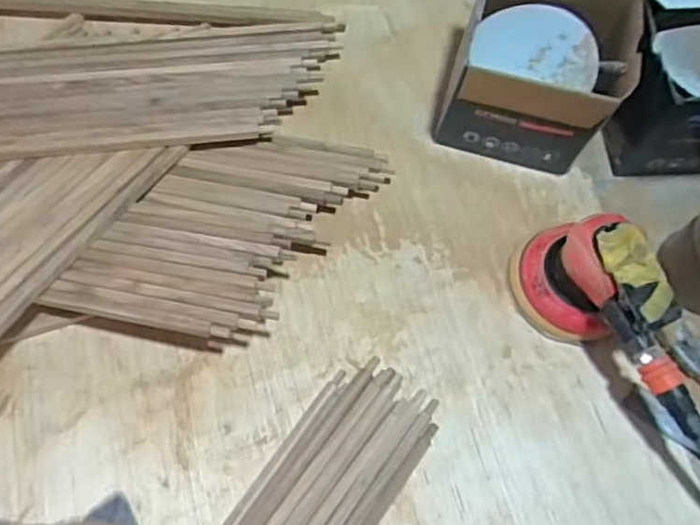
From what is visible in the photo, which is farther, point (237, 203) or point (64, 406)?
point (237, 203)

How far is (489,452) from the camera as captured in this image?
0.524m

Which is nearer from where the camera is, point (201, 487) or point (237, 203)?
point (201, 487)

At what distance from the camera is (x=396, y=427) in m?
0.511

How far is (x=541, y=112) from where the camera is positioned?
568 millimetres

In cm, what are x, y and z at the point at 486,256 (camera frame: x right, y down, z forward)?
(12.1, -0.4, 59.4)

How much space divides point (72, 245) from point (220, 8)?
1.027 feet

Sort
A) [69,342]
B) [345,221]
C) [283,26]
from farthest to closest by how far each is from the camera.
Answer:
[283,26] > [345,221] > [69,342]

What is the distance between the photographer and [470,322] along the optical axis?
0.570 meters

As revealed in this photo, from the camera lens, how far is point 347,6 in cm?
69.1

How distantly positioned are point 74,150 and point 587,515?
52.3 centimetres

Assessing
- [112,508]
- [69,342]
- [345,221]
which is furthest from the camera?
[345,221]

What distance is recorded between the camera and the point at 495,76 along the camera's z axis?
0.545 m

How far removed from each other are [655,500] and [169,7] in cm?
64.3

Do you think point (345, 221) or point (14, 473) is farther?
point (345, 221)

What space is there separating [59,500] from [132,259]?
19.7cm

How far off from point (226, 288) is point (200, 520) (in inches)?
7.11

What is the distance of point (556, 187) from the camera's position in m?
0.631

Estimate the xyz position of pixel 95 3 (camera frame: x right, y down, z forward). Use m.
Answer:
(-0.268, -0.271, 0.677)

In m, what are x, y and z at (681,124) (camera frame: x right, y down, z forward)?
(0.285, -0.118, 0.588)

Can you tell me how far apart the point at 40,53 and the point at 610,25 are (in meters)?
0.532

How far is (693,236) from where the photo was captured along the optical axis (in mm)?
560

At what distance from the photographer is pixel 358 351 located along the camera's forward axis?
0.550 metres
